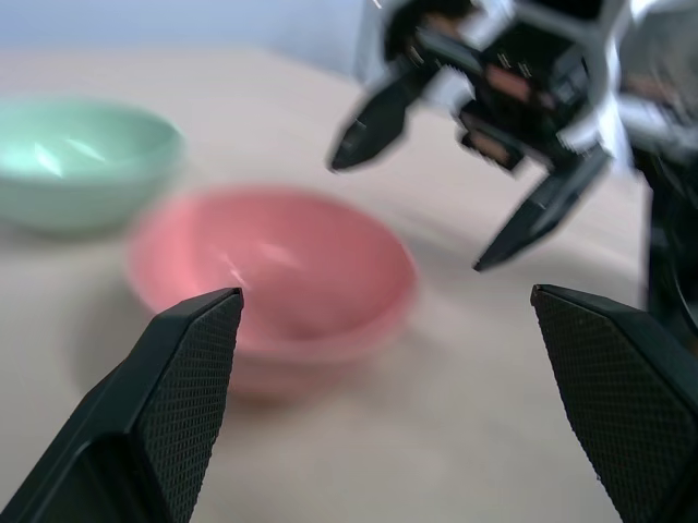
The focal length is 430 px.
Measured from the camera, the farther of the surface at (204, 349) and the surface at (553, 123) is the surface at (553, 123).
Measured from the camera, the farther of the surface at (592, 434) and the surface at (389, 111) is the surface at (389, 111).
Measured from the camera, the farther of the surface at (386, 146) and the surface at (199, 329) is the surface at (386, 146).
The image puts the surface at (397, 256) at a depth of 23 centimetres.
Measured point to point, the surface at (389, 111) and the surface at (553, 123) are 8 centimetres apart.
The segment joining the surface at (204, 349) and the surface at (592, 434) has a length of 7 centimetres.
